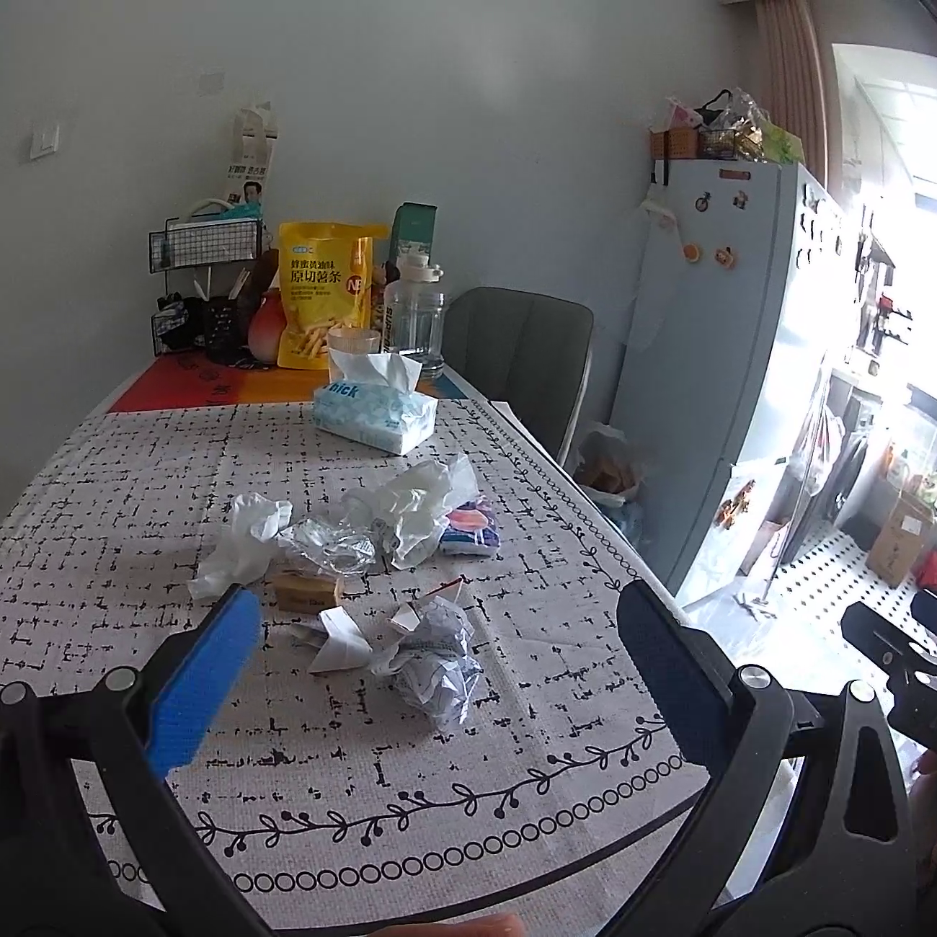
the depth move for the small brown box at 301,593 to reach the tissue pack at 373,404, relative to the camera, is farther
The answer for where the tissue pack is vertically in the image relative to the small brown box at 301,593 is up.
